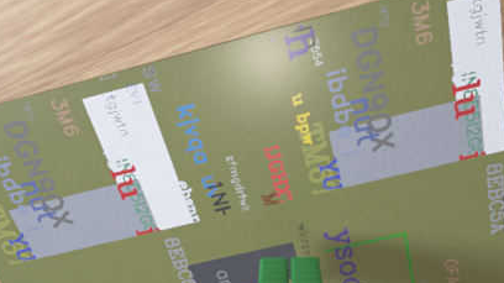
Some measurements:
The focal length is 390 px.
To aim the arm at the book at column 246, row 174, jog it 0.6 in left and 1.2 in up.
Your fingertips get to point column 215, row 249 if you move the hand 1.1 in left, 0.0 in up and 0.6 in forward.
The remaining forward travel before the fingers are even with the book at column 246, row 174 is 0.7 in.
